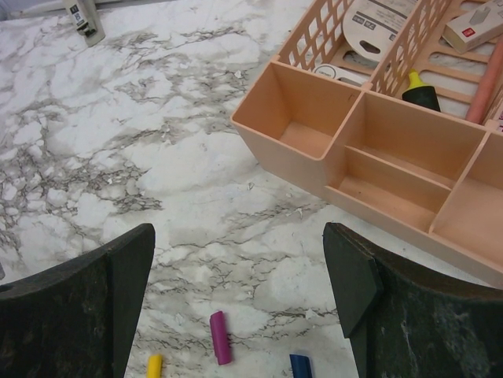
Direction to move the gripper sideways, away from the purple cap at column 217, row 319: right.
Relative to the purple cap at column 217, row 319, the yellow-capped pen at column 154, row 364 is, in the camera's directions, 5.6 cm left, 4.2 cm down and 0.3 cm forward.
